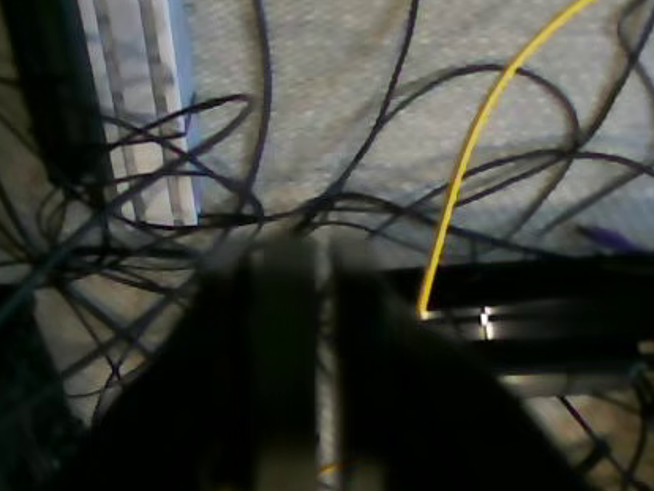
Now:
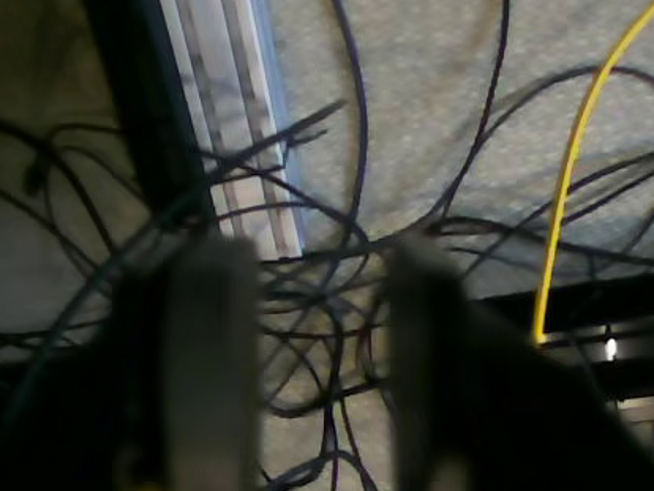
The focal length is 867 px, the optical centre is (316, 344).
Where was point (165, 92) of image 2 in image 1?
[68, 49]
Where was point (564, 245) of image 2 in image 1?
[452, 228]
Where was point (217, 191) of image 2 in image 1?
[116, 154]
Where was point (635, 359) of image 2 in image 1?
[507, 340]
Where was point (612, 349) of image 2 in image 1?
[487, 330]
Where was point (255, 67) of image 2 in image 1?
[162, 32]
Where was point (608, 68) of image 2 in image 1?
[510, 73]
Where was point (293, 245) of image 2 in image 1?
[188, 209]
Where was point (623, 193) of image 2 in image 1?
[508, 185]
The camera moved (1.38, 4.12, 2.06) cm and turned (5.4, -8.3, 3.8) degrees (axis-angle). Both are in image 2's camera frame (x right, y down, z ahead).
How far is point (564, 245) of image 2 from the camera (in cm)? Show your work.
Match in image 1: (452, 228)
Lens distortion: small
Corrected for the turn = (452, 228) rotated by (-5.4, 8.3, -3.8) degrees = (577, 295)
Shift in y = 295 - 245 = 50 px
Pixels from centre = 295 - 344 = -49 px
Depth = (focal length * move down - pixels from centre * move ahead) / shift = (867 * 4.12 - (-49) * 2.06) / 50 = (3572.04 - (-100.94)) / 50 = 3672.98 / 50 = 73.5 cm
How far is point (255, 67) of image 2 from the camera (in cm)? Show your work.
Match in image 1: (162, 32)
Lens distortion: small
Corrected for the turn = (162, 32) rotated by (-5.4, 8.3, -3.8) degrees = (275, 132)
Shift in y = 132 - 67 = 65 px
Pixels from centre = 132 - 344 = -212 px
Depth = (focal length * move down - pixels from centre * move ahead) / shift = (867 * 4.12 - (-212) * 2.06) / 65 = (3572.04 - (-436.72)) / 65 = 4008.76 / 65 = 61.7 cm
